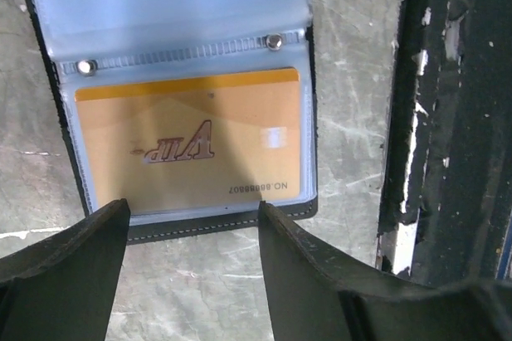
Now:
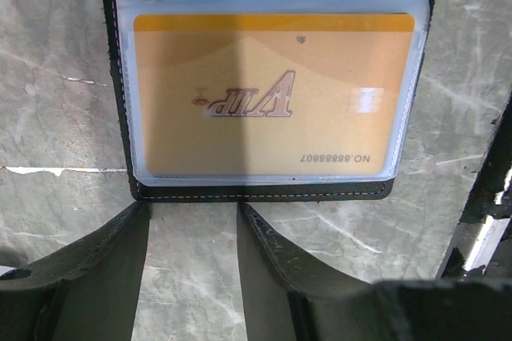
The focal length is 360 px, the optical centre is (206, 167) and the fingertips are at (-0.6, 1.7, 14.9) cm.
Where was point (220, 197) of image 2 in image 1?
[171, 234]
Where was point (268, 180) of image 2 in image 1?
[207, 211]
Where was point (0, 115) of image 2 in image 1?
out of view
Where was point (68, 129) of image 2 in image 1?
[29, 195]
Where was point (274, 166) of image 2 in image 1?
[209, 199]
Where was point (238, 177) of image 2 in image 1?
[181, 212]
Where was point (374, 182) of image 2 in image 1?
[298, 204]
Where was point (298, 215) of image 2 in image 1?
[241, 245]
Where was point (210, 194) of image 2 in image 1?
[161, 232]
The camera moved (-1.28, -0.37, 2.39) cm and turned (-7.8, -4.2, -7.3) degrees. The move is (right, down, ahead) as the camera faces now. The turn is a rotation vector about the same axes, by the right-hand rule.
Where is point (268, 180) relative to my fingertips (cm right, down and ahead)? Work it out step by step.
Match in image 1: (207, 211)
Lens distortion: small
Corrected for the turn = (207, 211) rotated by (7.8, 4.2, 7.3) degrees = (231, 163)
Disparity in x = 231 - 268 = -37 px
Pixels from centre = 231 - 206 = 25 px
Depth = (focal length · move right - pixels from centre · move ahead) / disparity = (360 · (-1.28) - 25 · 2.39) / (-37) = (-460.8 - 59.75) / (-37) = -520.55 / (-37) = 14.1 cm
Right of the camera = (x - centre x) · depth / focal length = (268 - 206) · 14.1 / 360 = 2.4 cm
Down from the camera = (y - centre y) · depth / focal length = (180 - 167) · 14.1 / 360 = 0.5 cm
From the fingertips = (right, down, depth) - fingertips = (2.4, 0.5, 14.1) - (-0.6, 1.7, 14.9) = (3.0, -1.2, -0.8) cm
Would closing now pinch that exact spot? maybe
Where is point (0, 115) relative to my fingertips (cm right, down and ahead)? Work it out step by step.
Match in image 1: out of view, so can't triangulate
Depth by eye ≈ 13.5 cm
Right of the camera = (x - centre x) · depth / focal length = (0 - 206) · 13.5 / 360 = -7.7 cm
Down from the camera = (y - centre y) · depth / focal length = (115 - 167) · 13.5 / 360 = -1.9 cm
From the fingertips = (right, down, depth) - fingertips = (-7.7, -1.9, 13.5) - (-0.6, 1.7, 14.9) = (-7.1, -3.6, -1.4) cm
Would closing now pinch that exact spot? no
